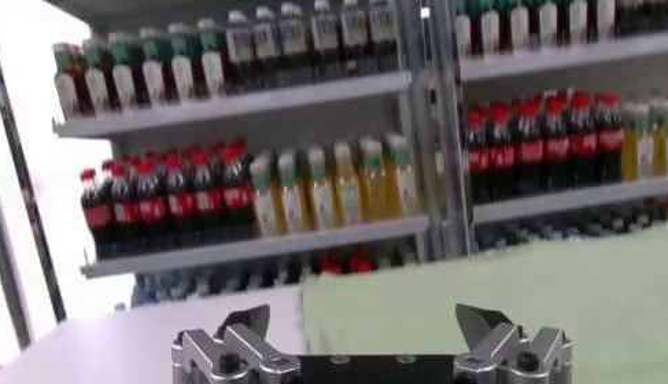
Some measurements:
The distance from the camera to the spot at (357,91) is 1.11 m.
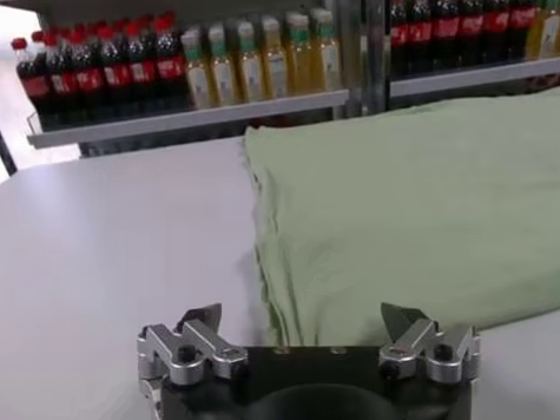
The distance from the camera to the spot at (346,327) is 0.23 m.
